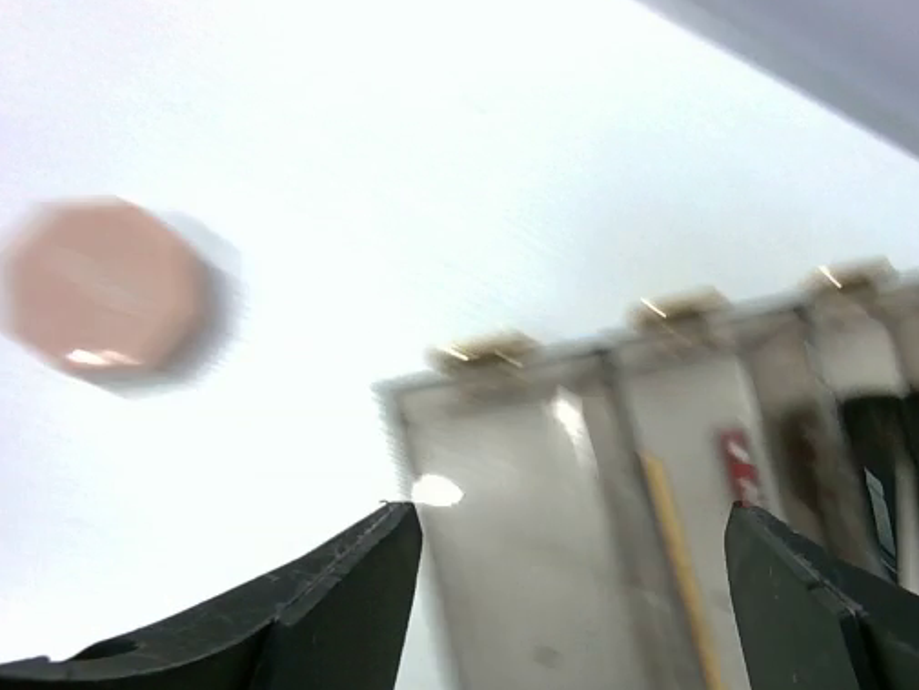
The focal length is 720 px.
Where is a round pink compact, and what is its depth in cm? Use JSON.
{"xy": [111, 288], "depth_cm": 25.8}
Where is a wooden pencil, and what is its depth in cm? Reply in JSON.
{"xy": [694, 612], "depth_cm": 30.4}
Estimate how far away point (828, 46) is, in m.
0.365
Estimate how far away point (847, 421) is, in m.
0.317
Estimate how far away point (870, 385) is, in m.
0.340
